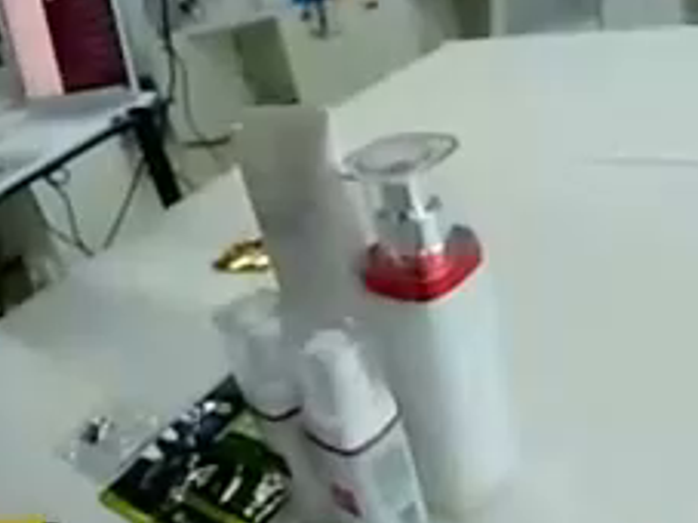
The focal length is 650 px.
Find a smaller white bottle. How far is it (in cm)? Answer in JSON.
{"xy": [352, 423], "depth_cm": 21.6}
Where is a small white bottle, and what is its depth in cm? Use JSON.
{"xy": [428, 321], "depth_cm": 22.4}
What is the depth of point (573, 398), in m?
0.313
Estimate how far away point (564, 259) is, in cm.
43.8
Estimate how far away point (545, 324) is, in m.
0.378
